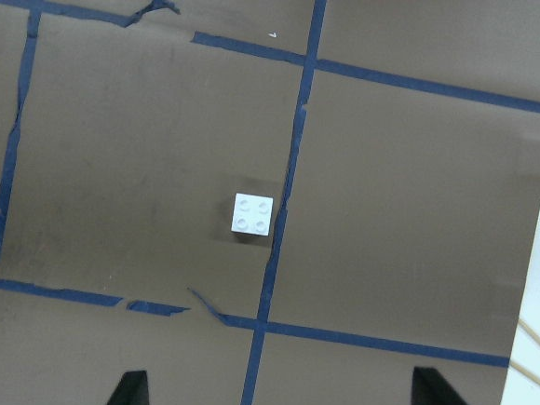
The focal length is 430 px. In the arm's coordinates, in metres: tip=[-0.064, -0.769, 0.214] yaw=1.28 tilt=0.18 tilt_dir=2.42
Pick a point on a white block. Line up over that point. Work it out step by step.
White block: pixel (253, 209)
Spot straight below the gripper: (241, 301)
Error right in the image ≈ 0.010 m
Error up in the image ≈ 0.079 m
Image right, in the arm's axes = (cos(yaw), sin(yaw)) = (cos(1.28), sin(1.28)) = (0.287, 0.958)
Image up, in the arm's axes = (-sin(yaw), cos(yaw)) = (-0.958, 0.287)
Move = error right × image right + error up × image up = 0.010 × (0.287, 0.958) + 0.079 × (-0.958, 0.287) = (-0.073, 0.032) m
New position = tip + move = (-0.064, -0.769) + (-0.073, 0.032) = (-0.137, -0.737) m
Length of the move = √((-0.073)² + 0.032²) = 0.080 m
Lined up already (within 0.02 m)? 0.080 ≥ 0.02, so no
